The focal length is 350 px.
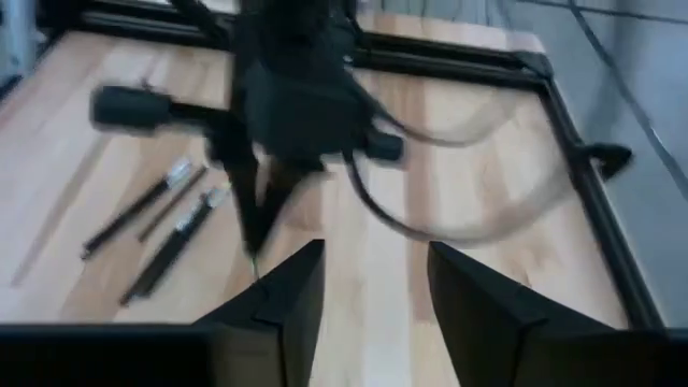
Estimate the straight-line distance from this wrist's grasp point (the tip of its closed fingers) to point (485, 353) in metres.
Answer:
0.045

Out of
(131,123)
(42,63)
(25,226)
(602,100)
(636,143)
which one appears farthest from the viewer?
(602,100)

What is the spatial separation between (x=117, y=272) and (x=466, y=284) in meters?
0.347

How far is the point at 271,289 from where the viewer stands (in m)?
0.072

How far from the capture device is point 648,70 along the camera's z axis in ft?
7.391

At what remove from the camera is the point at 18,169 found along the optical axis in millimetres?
373

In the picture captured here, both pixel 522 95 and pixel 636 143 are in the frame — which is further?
pixel 636 143

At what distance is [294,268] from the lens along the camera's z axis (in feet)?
0.273

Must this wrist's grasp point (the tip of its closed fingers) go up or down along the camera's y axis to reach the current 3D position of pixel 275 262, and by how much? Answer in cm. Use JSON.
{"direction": "down", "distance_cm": 4.9}

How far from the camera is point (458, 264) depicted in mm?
85

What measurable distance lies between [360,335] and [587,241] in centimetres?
29.1

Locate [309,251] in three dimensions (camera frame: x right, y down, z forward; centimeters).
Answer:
(-1.0, 1.5, 9.5)

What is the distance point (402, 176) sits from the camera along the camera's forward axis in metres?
0.427

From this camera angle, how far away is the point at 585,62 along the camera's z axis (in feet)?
7.305

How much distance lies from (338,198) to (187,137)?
7.87 inches

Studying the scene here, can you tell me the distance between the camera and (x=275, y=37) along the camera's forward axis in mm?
182

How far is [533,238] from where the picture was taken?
0.398 meters

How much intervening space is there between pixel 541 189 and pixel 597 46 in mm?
2616

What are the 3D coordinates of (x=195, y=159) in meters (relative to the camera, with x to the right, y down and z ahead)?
(-0.174, -0.041, 0.406)

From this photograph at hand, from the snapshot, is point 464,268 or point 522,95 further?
point 522,95

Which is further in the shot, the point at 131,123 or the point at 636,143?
the point at 636,143

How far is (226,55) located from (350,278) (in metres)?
0.386

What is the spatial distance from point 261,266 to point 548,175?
14.92 inches

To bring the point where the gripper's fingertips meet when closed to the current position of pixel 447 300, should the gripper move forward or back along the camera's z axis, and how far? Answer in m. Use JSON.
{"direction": "back", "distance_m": 0.021}

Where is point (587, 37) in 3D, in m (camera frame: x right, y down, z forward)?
(1.696, -1.100, 2.407)

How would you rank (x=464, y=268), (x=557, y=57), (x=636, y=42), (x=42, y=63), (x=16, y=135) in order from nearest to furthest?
(x=464, y=268)
(x=16, y=135)
(x=42, y=63)
(x=557, y=57)
(x=636, y=42)

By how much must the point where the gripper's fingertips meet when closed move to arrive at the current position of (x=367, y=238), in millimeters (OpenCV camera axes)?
(14, 28, 265)
